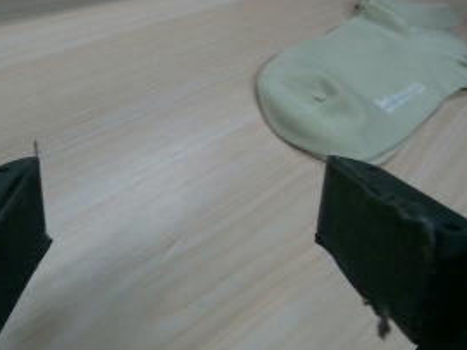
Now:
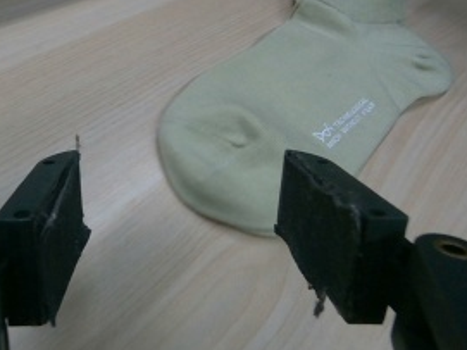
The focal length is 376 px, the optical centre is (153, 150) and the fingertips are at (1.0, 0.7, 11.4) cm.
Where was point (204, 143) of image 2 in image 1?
[294, 94]
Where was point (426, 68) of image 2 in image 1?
out of view
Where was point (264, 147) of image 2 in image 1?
[340, 102]
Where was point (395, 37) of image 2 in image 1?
[443, 40]
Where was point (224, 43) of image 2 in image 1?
[304, 29]
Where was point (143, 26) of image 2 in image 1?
[239, 10]
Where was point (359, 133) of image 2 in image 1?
[412, 107]
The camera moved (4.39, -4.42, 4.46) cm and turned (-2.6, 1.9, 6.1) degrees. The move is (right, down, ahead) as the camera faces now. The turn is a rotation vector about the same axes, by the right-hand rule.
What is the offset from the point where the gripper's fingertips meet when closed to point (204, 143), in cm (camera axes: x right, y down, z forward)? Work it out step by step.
In image 1: (294, 94)
Lens distortion: small
Corrected for the turn = (294, 94) rotated by (2.6, -1.9, -6.1) degrees = (274, 63)
Parallax in y = 63 − 143 = -80 px
Pixels from centre = 63 − 150 = -87 px
Depth = (focal length × move down − pixels from centre × move ahead) / parallax = (376 × (-4.42) − (-87) × 4.46) / (-80) = (-1661.92 − (-388.02)) / (-80) = -1273.9 / (-80) = 15.9 cm
Right of the camera = (x − centre x) × depth / focal length = (204 − 153) × 15.9 / 376 = 2.2 cm
Down from the camera = (y − centre y) × depth / focal length = (143 − 150) × 15.9 / 376 = -0.3 cm
Offset = (right, down, depth) − fingertips = (2.2, -0.3, 15.9) − (1.0, 0.7, 11.4) = (1.2, -1.0, 4.5) cm
Between the fingers? no
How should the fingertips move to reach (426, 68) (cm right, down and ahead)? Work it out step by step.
In image 1: out of view, so can't triangulate
Depth by eye ≈ 22.3 cm
Right of the camera ≈ 16.4 cm
Down from the camera ≈ -4.9 cm
Offset = (right, down, depth) − fingertips = (16.4, -4.9, 22.3) − (1.0, 0.7, 11.4) = (15.4, -5.6, 10.9) cm
Between the fingers? no
